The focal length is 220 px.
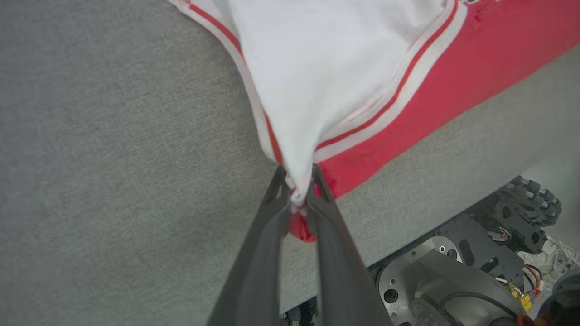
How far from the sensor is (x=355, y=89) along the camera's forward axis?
13.7 centimetres

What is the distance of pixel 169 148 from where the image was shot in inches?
5.49

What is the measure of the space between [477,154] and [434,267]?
0.29 metres

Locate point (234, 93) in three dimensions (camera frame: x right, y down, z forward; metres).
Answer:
(-0.037, -0.040, 0.144)

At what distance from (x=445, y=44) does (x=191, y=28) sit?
0.18 meters

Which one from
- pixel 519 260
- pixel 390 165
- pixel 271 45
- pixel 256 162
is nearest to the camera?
pixel 271 45

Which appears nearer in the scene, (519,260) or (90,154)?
(90,154)

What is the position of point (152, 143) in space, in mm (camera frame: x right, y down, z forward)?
(-87, -7, 137)

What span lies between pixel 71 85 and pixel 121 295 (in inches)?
5.49

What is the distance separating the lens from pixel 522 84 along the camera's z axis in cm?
19.1

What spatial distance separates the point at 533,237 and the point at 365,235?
44.0cm

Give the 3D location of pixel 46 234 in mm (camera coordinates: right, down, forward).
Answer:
(-153, 50, 130)

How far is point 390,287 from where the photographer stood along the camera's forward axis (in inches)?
15.86

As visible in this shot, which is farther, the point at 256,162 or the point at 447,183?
the point at 447,183

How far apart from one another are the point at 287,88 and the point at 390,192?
0.385ft

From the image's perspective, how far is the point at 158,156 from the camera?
139 mm

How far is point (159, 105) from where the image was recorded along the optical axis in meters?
0.14

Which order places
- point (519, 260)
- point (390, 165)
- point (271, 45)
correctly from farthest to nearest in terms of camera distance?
point (519, 260)
point (390, 165)
point (271, 45)

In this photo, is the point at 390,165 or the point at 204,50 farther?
the point at 390,165

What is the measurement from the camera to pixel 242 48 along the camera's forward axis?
12.7 cm

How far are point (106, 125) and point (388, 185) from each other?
0.653 feet

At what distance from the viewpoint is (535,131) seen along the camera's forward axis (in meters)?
0.20

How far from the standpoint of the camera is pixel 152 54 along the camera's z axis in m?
0.14
